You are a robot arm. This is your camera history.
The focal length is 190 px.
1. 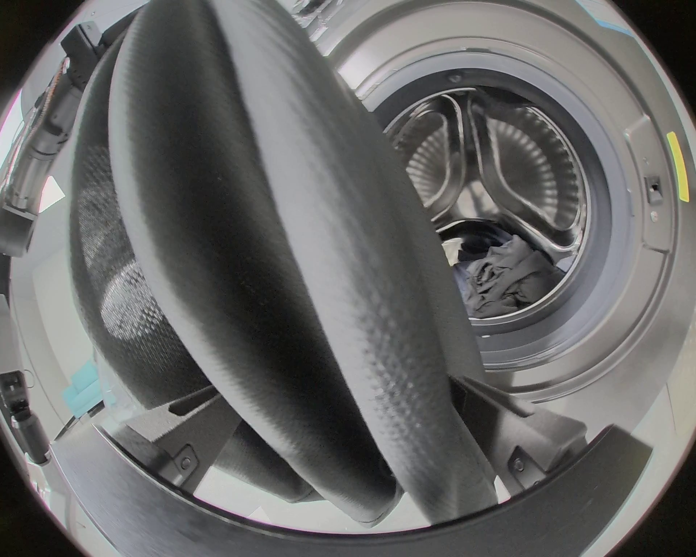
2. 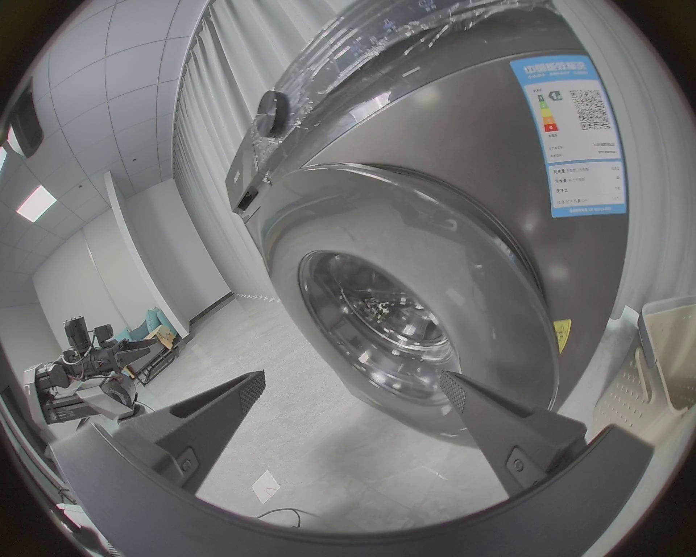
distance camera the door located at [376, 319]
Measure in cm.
45.9 cm
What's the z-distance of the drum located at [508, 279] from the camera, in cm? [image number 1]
23.0 cm
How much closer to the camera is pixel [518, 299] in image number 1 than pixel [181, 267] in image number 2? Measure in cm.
236.9 cm
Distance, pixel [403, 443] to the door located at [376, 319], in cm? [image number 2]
41.4 cm
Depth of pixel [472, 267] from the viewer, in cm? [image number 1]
29.9 cm
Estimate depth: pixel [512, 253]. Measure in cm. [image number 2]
12.2 cm
